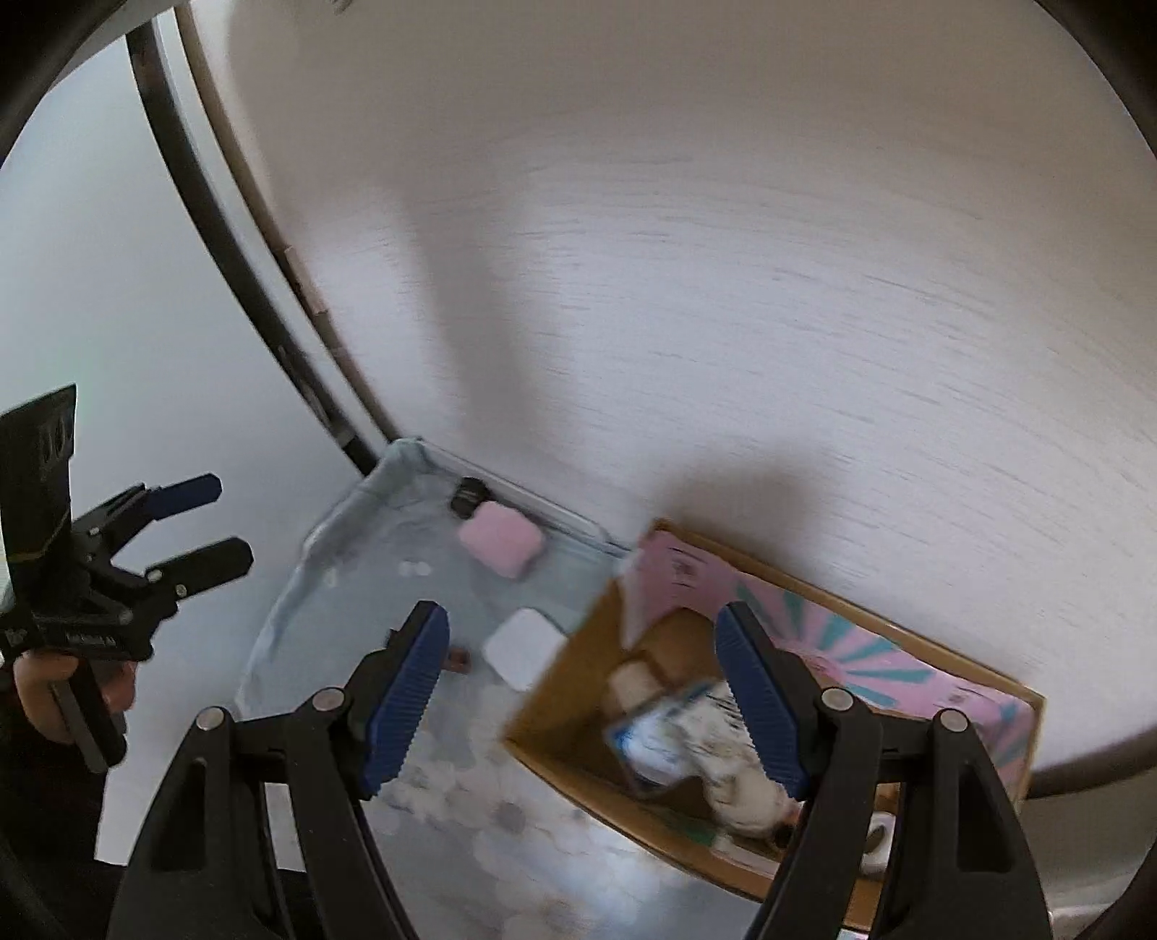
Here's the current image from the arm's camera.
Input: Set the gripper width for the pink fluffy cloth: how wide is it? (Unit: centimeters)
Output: Close to 7.1 centimetres.
